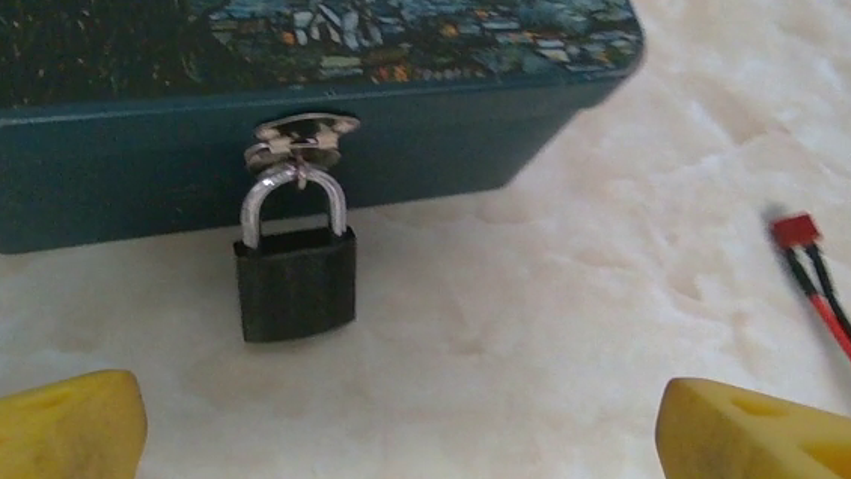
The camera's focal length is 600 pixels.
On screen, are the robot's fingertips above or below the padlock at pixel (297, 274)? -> Below
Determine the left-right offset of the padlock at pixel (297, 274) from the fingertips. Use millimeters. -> Left by 26 millimeters
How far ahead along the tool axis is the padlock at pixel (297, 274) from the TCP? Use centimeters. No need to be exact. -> Around 6 centimeters
